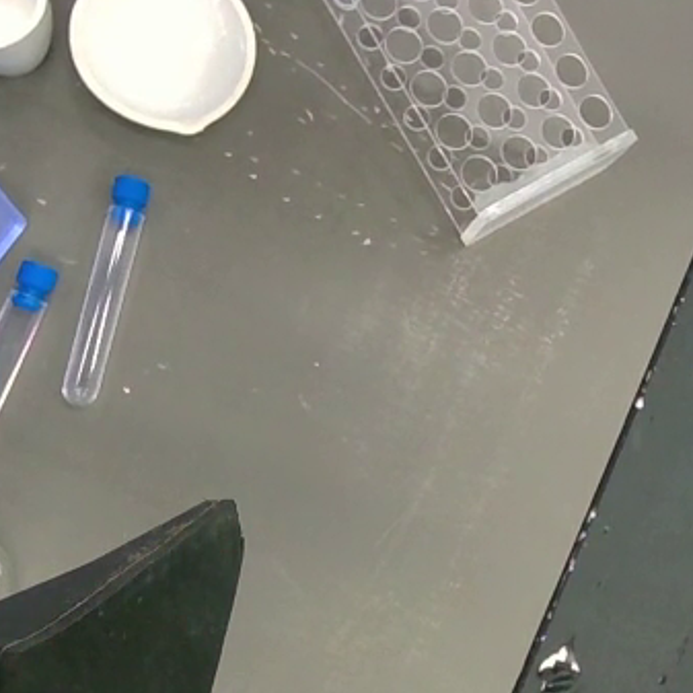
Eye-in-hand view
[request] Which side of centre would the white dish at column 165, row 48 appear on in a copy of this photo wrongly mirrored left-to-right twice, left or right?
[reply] left
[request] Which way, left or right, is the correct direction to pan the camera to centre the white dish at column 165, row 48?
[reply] left
